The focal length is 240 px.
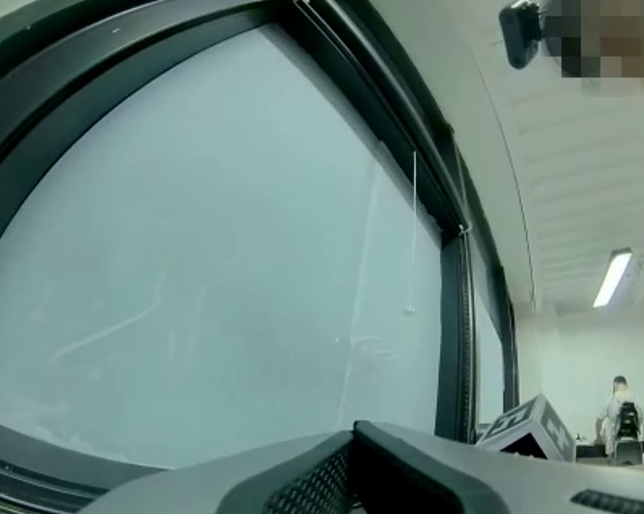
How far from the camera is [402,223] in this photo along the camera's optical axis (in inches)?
23.36

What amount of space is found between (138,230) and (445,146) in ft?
4.488

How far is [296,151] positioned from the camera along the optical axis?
0.381 metres

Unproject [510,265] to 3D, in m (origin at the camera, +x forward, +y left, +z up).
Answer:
(2.047, -1.878, -0.009)

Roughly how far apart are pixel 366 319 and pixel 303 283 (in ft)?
0.462

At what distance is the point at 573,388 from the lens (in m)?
1.882

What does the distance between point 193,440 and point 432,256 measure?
729 millimetres

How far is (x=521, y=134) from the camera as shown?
4.426 ft

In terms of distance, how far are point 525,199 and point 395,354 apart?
74.90 inches

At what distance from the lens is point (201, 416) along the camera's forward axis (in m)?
0.178

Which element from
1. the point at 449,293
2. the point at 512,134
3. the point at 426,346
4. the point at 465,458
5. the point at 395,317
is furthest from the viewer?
the point at 512,134

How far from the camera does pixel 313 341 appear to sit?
29.6 cm

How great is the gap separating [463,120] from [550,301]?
10.264 ft

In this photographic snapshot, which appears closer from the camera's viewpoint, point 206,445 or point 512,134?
point 206,445

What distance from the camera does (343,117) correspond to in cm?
52.5

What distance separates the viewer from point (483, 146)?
4.382 ft

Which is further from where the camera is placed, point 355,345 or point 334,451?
point 355,345

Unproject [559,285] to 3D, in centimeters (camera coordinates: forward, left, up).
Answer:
(232.1, -306.4, -20.7)

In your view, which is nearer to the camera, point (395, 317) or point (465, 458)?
point (465, 458)

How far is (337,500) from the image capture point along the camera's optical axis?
68 millimetres

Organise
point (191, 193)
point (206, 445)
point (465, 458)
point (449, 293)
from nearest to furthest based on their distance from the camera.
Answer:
point (465, 458) < point (206, 445) < point (191, 193) < point (449, 293)

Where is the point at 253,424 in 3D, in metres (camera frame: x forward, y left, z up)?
(0.206, 0.075, -0.164)

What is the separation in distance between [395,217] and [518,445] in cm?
52.5
